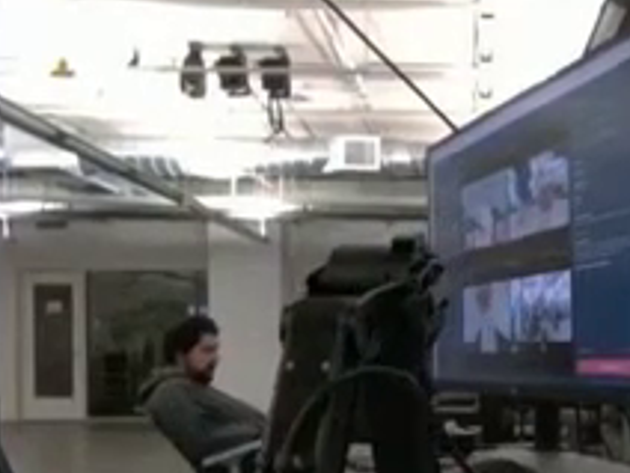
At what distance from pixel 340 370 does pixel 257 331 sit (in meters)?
5.36

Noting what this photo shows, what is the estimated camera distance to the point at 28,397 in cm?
592.2

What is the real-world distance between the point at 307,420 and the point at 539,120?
833mm

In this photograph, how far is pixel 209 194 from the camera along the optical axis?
590.2cm

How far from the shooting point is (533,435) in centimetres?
156.8

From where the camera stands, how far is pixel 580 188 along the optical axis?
1168mm

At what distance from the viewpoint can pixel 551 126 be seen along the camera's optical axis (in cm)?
124.6

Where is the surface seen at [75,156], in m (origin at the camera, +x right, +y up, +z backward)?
(-1.295, 0.426, -5.918)

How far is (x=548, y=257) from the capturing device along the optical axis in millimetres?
1237

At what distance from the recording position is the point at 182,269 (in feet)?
19.70

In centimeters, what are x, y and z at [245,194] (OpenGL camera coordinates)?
(-37.2, 22.7, -587.1)

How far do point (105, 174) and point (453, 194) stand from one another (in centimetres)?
455.7

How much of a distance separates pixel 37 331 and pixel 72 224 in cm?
65.0

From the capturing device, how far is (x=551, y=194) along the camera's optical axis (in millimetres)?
1237

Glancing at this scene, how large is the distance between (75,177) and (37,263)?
55.4 centimetres

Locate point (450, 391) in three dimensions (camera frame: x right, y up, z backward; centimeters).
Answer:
(21.8, -24.9, -154.2)

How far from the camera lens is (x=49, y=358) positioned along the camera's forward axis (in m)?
5.94
